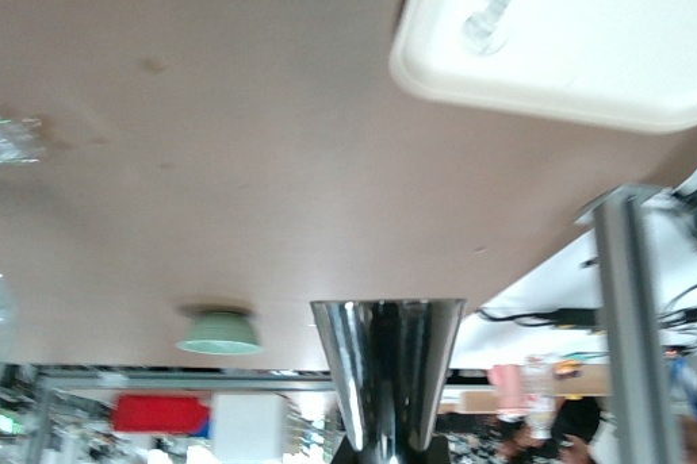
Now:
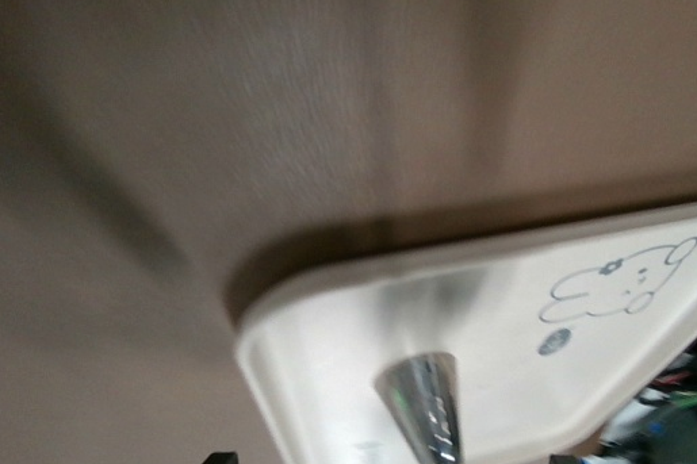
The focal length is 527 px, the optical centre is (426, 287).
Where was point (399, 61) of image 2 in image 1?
out of view
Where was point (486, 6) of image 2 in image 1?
out of view
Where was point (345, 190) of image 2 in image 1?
out of view
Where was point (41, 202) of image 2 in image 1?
out of view
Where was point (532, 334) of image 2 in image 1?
out of view
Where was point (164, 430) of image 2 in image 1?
out of view
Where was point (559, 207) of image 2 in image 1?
out of view
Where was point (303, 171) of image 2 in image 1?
out of view
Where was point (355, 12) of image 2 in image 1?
out of view
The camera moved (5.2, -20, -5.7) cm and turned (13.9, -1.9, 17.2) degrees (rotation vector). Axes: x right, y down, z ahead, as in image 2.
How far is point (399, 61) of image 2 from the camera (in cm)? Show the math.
Same point in image 1: out of view, so can't triangulate
Depth ≈ 11.0 cm
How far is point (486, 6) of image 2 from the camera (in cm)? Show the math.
Same point in image 1: out of view, so can't triangulate
Depth ≈ 10.5 cm
